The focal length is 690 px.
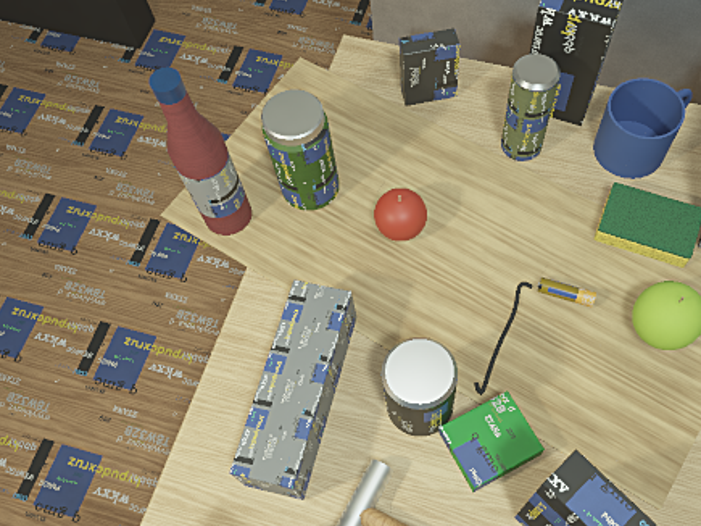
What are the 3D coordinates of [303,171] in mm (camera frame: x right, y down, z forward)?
(-52, -101, 811)

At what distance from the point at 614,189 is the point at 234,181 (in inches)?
17.69

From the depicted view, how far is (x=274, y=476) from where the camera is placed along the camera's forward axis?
65.9cm

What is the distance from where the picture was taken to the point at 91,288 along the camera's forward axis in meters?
1.901

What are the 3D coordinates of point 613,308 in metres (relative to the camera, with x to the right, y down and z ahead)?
(0.305, 0.053, 0.784)

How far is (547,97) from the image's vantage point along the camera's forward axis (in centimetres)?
79.5

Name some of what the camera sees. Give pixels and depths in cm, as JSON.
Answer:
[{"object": "box", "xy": [429, 66], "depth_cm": 90.0}]

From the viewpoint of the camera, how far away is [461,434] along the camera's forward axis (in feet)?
2.306

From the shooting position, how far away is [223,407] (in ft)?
2.539

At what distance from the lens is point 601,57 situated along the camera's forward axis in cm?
81.1

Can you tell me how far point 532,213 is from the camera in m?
0.855

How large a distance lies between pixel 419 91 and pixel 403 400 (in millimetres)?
459

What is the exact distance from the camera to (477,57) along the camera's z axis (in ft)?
3.871
